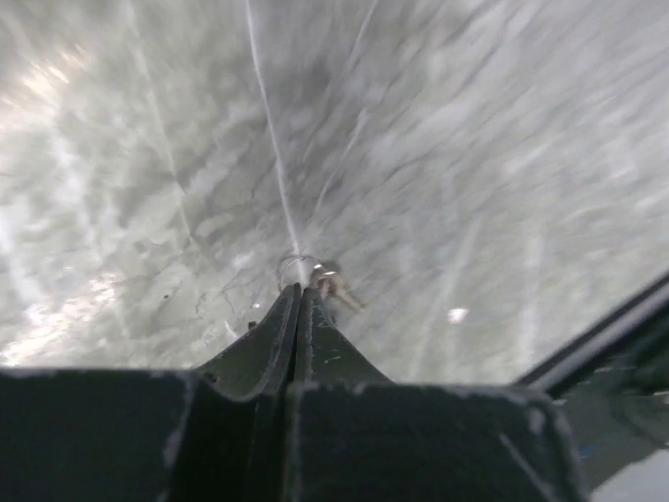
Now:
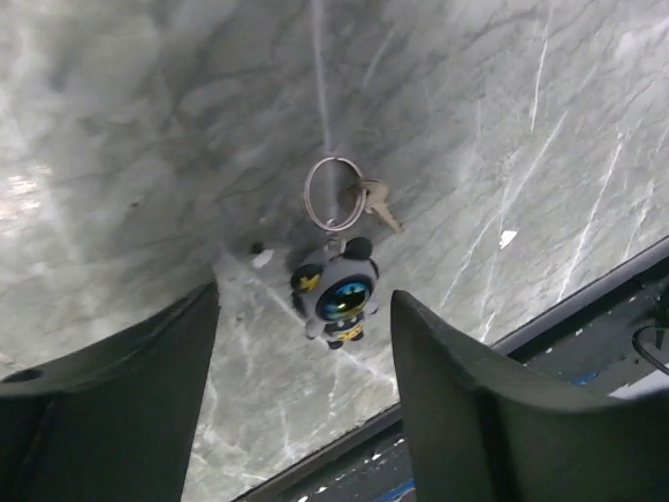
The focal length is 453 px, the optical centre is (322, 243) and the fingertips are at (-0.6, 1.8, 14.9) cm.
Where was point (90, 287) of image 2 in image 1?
[134, 356]
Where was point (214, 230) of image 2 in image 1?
[221, 313]
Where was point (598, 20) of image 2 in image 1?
[480, 155]
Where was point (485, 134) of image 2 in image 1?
[416, 236]
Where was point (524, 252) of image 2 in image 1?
[476, 327]
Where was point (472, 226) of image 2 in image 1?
[422, 306]
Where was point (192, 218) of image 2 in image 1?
[205, 304]
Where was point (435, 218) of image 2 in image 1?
[390, 300]
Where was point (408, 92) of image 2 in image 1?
[349, 212]
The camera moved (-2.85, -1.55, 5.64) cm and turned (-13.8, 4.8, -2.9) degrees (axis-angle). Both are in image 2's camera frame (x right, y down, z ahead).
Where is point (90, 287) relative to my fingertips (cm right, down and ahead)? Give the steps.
In image 1: (134, 356)
Lens distortion: small
Corrected for the turn = (134, 356) rotated by (13.8, -4.8, 2.9) degrees = (91, 236)
Shift in y = 236 − 287 = -51 px
Pixels from centre = 236 − 243 = -7 px
Depth = (focal length × move down − pixels from centre × move ahead) ÷ shift = (453 × (-1.55) − (-7) × 5.64) ÷ (-51) = (-702.15 − (-39.48)) ÷ (-51) = -662.67 ÷ (-51) = 13.0 cm
Right of the camera = (x − centre x) × depth ÷ focal length = (90 − 322) × 13.0 ÷ 453 = -6.7 cm
Down from the camera = (y − centre y) × depth ÷ focal length = (287 − 243) × 13.0 ÷ 453 = 1.3 cm
From the fingertips = (right, down, depth) − fingertips = (-6.7, 1.3, 13.0) − (-0.6, 1.8, 14.9) = (-6.1, -0.5, -1.9) cm
Is that point where the fingertips would close? no
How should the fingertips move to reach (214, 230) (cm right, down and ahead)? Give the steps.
In image 1: (221, 313)
Lens distortion: small
Corrected for the turn = (221, 313) rotated by (13.8, -4.8, 2.9) degrees = (180, 197)
Shift in x = 180 − 214 = -34 px
Pixels from centre = 180 − 322 = -142 px
Depth = (focal length × move right − pixels from centre × move ahead) ÷ shift = (453 × (-2.85) − (-142) × 5.64) ÷ (-34) = (-1291.05 − (-800.88)) ÷ (-34) = -490.17 ÷ (-34) = 14.4 cm
Right of the camera = (x − centre x) × depth ÷ focal length = (214 − 322) × 14.4 ÷ 453 = -3.4 cm
Down from the camera = (y − centre y) × depth ÷ focal length = (230 − 243) × 14.4 ÷ 453 = -0.4 cm
From the fingertips = (right, down, depth) − fingertips = (-3.4, -0.4, 14.4) − (-0.6, 1.8, 14.9) = (-2.8, -2.2, -0.5) cm
Is that point where the fingertips would close? maybe
